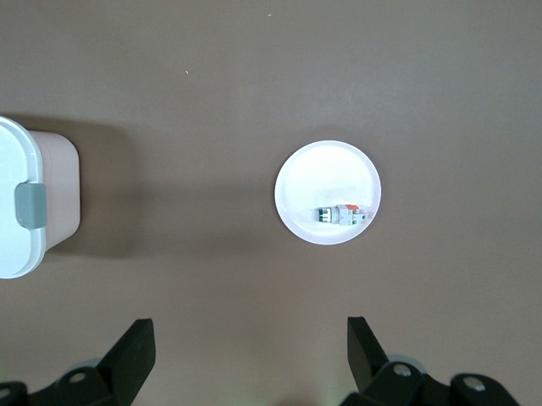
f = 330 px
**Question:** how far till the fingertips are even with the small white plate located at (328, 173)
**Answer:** Around 42.6 cm to go.

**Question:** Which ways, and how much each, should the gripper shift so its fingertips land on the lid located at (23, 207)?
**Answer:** You'd move 33.4 cm left, 2.2 cm up and 29.5 cm forward.

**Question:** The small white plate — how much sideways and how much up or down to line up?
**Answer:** Approximately 11.2 cm right and 6.5 cm up.

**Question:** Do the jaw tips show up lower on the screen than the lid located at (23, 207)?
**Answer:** Yes.

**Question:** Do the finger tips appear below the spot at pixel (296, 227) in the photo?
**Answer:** Yes.

